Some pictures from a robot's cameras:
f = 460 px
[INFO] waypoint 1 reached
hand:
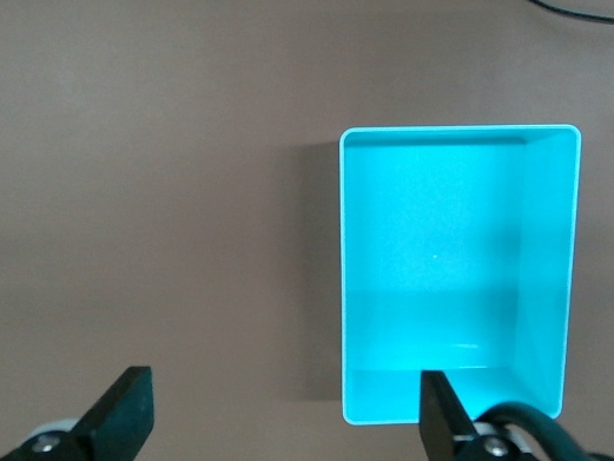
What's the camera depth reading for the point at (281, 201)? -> 0.560 metres
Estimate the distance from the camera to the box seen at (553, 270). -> 0.484 metres
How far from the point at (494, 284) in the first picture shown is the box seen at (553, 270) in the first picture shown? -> 0.096 metres
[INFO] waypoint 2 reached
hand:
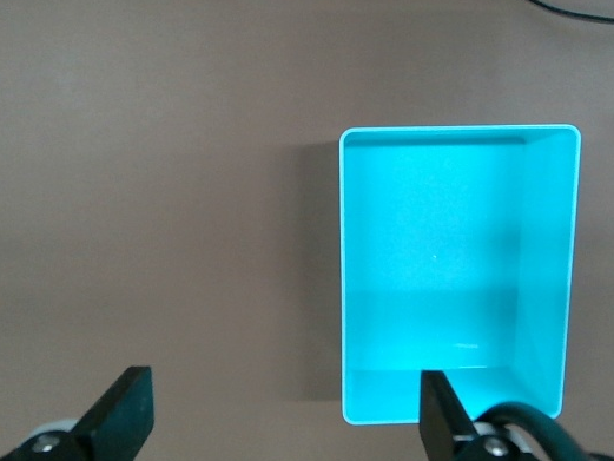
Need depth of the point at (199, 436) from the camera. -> 0.622 metres
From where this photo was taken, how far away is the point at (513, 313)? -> 0.579 metres
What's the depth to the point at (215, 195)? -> 0.561 metres
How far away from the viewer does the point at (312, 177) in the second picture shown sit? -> 0.554 metres
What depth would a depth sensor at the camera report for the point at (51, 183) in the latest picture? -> 0.563 metres
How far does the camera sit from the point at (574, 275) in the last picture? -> 0.569 metres
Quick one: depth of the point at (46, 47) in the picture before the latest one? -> 0.533 metres
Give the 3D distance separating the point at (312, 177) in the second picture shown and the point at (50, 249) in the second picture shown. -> 0.342 metres
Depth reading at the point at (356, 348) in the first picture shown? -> 0.593 metres
